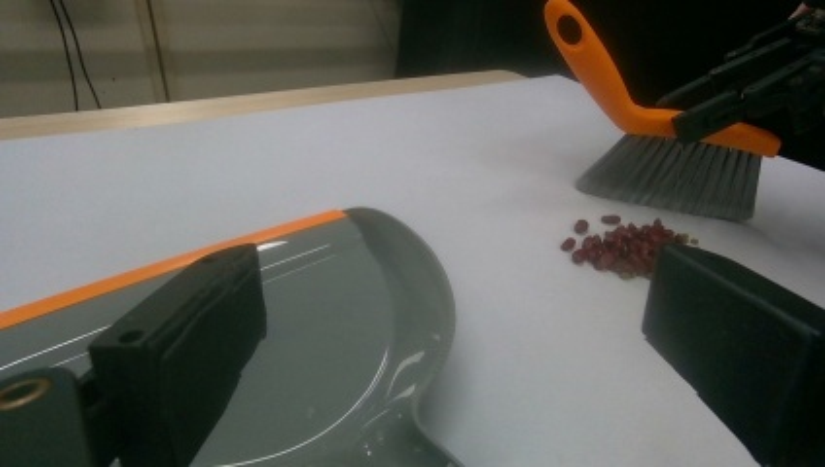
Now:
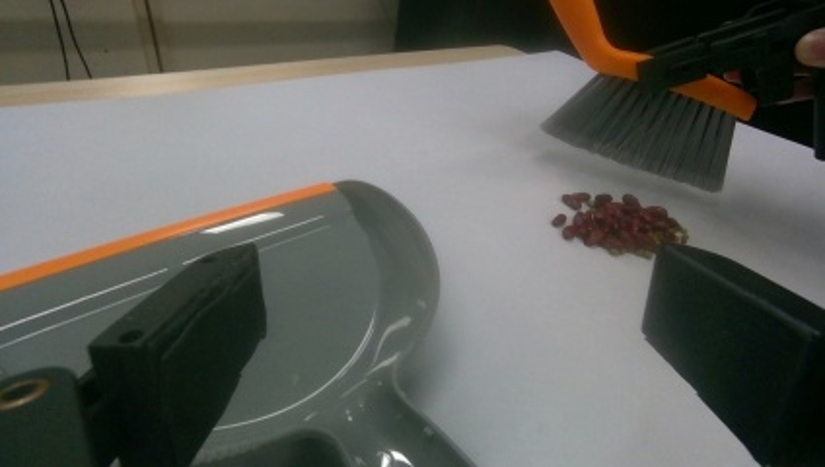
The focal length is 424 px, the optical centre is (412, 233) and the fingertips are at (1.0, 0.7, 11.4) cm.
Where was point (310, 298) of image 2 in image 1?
[321, 330]
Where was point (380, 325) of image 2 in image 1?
[394, 359]
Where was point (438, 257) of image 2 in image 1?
[451, 286]
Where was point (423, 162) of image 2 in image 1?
[432, 189]
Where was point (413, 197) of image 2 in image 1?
[426, 226]
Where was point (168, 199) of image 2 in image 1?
[175, 229]
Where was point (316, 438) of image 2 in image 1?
out of view
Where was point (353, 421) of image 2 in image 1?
[372, 456]
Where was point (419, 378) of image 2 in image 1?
[437, 411]
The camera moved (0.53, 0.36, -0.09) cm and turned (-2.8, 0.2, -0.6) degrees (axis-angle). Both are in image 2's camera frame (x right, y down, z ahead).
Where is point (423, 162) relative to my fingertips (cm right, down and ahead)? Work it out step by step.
In image 1: (432, 189)
Lens distortion: small
Without the rotation = (432, 189) rotated by (2.8, -0.2, 0.6) degrees = (431, 168)
Shift in x = 431 - 423 = 8 px, too small to triangulate
Depth by eye ≈ 32.3 cm
Right of the camera = (x - centre x) · depth / focal length = (423 - 412) · 32.3 / 424 = 0.8 cm
Down from the camera = (y - centre y) · depth / focal length = (162 - 233) · 32.3 / 424 = -5.4 cm
Offset = (right, down, depth) - fingertips = (0.8, -5.4, 32.3) - (1.0, 0.7, 11.4) = (-0.2, -6.1, 20.9) cm
Between the fingers? no
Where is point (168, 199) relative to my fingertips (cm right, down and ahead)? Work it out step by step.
In image 1: (175, 229)
Lens distortion: small
Without the rotation = (175, 229) rotated by (2.8, -0.2, 0.6) degrees = (173, 206)
Shift in y = 206 - 199 = 7 px, too small to triangulate
Depth by eye ≈ 24.3 cm
Right of the camera ≈ -14.2 cm
Down from the camera ≈ -2.0 cm
Offset = (right, down, depth) - fingertips = (-14.2, -2.0, 24.3) - (1.0, 0.7, 11.4) = (-15.2, -2.7, 12.9) cm
Between the fingers? no
